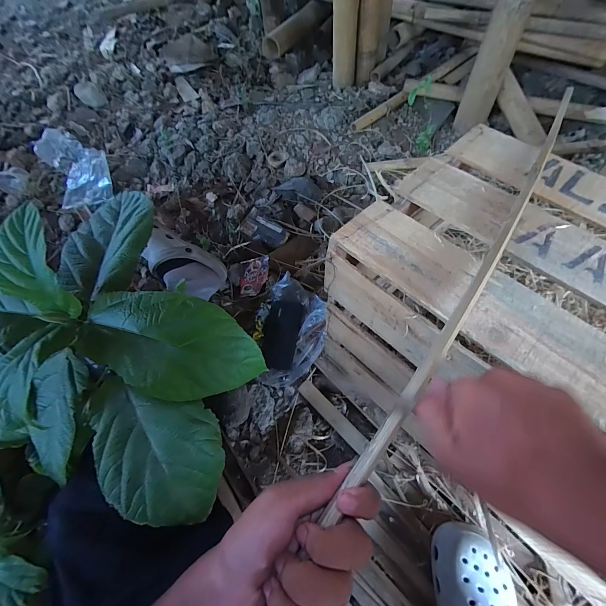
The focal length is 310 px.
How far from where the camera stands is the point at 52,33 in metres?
1.31

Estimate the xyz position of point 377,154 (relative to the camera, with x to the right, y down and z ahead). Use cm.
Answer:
(24.7, -49.4, 102.7)

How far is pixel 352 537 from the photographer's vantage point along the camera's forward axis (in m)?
0.20

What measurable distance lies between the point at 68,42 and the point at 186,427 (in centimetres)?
177.2

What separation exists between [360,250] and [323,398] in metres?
0.39

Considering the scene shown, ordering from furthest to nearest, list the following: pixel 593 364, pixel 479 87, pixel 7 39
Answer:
pixel 7 39 > pixel 479 87 > pixel 593 364

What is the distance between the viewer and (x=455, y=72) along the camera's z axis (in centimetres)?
115.7

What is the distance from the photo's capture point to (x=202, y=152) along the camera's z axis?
978mm

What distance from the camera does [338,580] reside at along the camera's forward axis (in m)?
0.19

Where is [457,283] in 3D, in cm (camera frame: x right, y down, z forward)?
(16.9, -2.1, 33.9)

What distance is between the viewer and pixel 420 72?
1198mm

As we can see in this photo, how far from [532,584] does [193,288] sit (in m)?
0.82

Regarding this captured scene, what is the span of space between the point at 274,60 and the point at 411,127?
1.936 feet

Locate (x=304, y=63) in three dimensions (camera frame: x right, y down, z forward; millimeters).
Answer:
(5, -956, 1236)

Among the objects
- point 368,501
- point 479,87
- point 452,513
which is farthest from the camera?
point 479,87

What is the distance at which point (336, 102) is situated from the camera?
3.603 ft

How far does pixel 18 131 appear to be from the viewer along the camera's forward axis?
998mm

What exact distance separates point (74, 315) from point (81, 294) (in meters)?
0.06

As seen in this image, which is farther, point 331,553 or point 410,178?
point 410,178

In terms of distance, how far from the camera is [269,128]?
1.05 m

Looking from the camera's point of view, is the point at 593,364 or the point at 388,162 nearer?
the point at 593,364

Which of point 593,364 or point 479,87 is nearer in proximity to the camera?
point 593,364

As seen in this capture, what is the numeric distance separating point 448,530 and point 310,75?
4.737 feet
